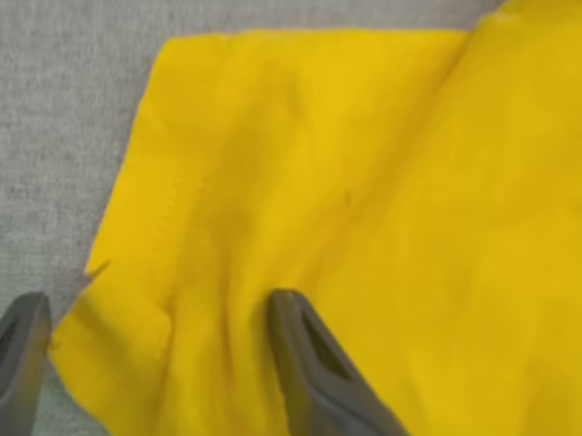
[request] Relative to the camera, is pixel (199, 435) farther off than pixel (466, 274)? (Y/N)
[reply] N
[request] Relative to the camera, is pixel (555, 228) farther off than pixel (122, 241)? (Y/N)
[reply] Y
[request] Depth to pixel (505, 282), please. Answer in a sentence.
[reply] Pixel (505, 282) sits about 4.9 inches away.
